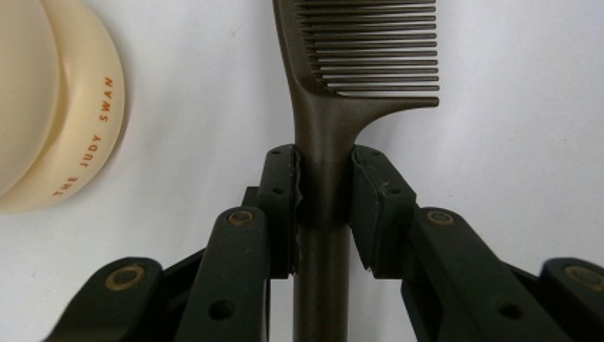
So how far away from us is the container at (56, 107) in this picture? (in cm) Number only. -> 10.6
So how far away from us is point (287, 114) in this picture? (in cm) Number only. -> 13.2
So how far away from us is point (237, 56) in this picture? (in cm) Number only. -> 13.3
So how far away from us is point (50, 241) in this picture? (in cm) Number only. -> 14.7
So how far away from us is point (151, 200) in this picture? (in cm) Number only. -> 14.0
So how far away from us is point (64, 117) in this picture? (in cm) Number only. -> 11.0
